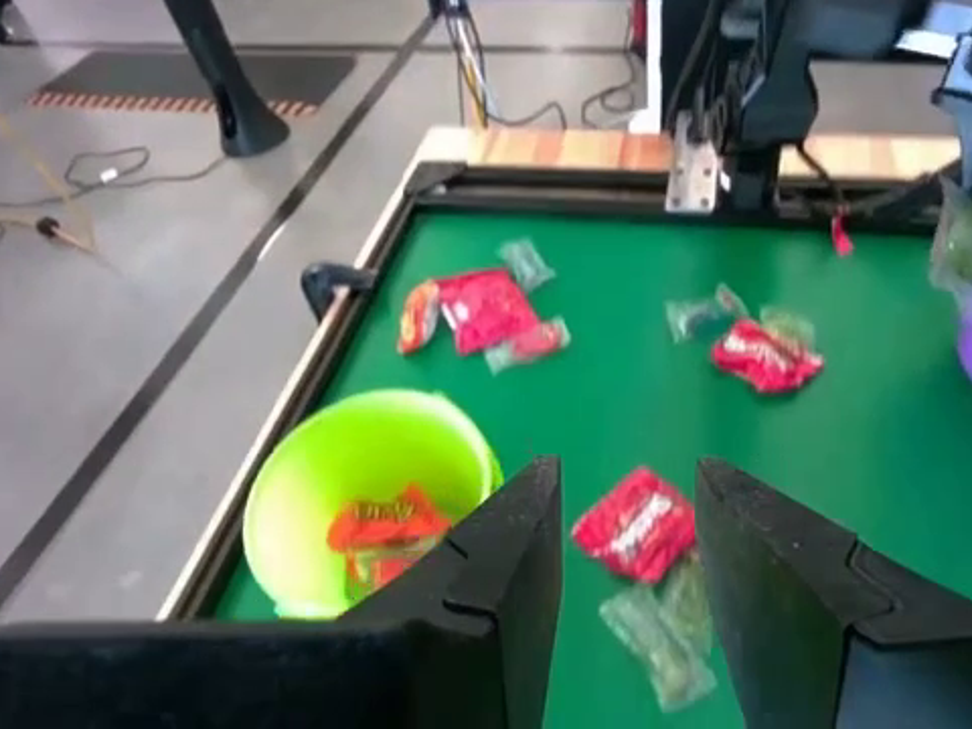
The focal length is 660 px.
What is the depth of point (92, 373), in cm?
184.7
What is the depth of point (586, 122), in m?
2.56
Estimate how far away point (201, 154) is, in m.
2.54
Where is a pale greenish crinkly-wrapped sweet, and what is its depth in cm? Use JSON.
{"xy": [966, 246], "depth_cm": 25.7}
